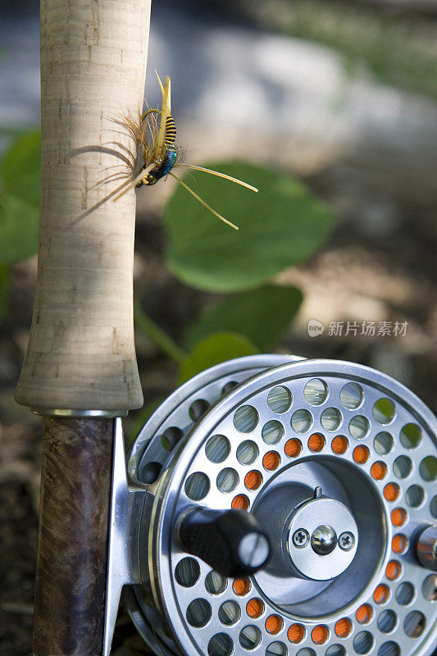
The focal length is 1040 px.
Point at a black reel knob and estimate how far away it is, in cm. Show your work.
Position in the image: (225, 540)
Edges: (180, 523), (267, 557)
Size in the image = sqrt((267 - 180)^2 + (557 - 523)^2) = 93 px
Real size ≈ 2.2 cm
Depth = focal length * real size / size in the image = 1040 * 2.2 / 93 = 24.6 cm
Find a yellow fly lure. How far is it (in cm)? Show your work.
Position in the image: (163, 151)
Edges: (138, 115), (237, 230)
Size in the image = sqrt((237 - 138)^2 + (230 - 115)^2) = 152 px
Real size ≈ 4.1 cm
Depth = focal length * real size / size in the image = 1040 * 4.1 / 152 = 28.1 cm
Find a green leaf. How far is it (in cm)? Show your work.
Position in the image: (258, 234)
Edges: (168, 247), (329, 209)
Size in the image = sqrt((329 - 168)^2 + (247 - 209)^2) = 165 px
Real size ≈ 6.6 cm
Depth = focal length * real size / size in the image = 1040 * 6.6 / 165 = 41.6 cm
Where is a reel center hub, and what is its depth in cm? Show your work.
Position in the image: (321, 538)
Edges: (317, 580), (320, 490)
Size in the image = sqrt((320 - 317)^2 + (580 - 490)^2) = 90 px
Real size ≈ 2.4 cm
Depth = focal length * real size / size in the image = 1040 * 2.4 / 90 = 27.7 cm
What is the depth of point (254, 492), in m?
0.28
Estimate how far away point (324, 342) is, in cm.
57.0
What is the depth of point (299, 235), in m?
0.42
